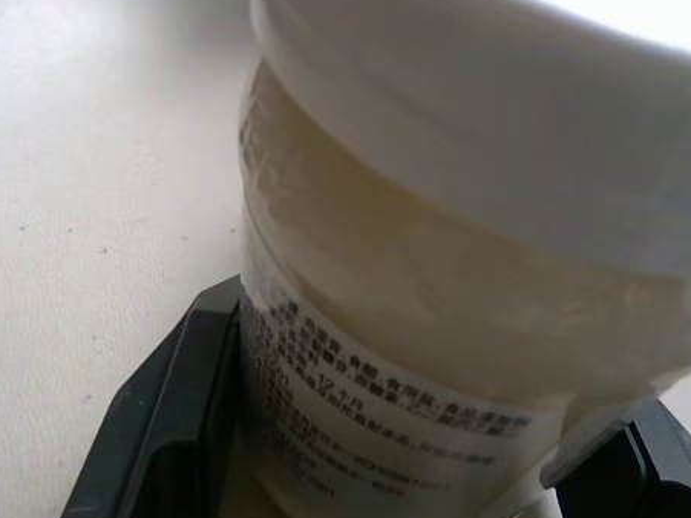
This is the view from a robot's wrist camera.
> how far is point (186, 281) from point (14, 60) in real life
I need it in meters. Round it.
The estimated distance from point (186, 281) to point (14, 60) is 0.09 m.
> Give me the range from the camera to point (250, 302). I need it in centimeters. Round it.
The z-distance from the camera to point (250, 302) is 7 cm.
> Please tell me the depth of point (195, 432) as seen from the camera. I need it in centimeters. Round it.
Point (195, 432) sits 7 cm from the camera.
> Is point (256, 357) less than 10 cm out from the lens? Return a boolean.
True
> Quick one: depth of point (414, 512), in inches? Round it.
The camera sees point (414, 512) at a depth of 3 in.
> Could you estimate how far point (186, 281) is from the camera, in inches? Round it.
The camera sees point (186, 281) at a depth of 5 in.
